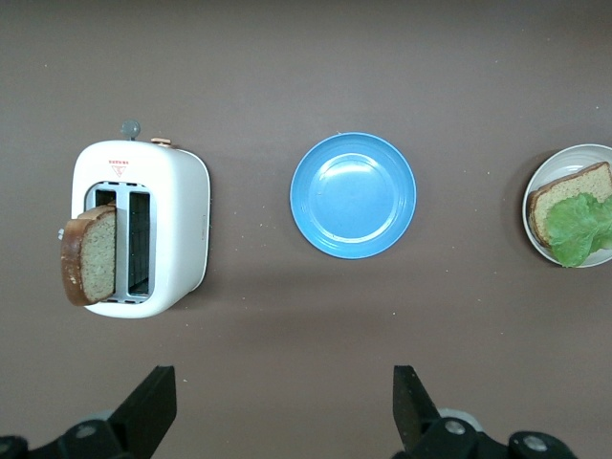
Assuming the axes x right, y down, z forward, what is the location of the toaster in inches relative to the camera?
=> (-7.2, -2.4, 17.5)
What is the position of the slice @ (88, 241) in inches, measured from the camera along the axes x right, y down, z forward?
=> (-9.3, 0.3, 15.5)
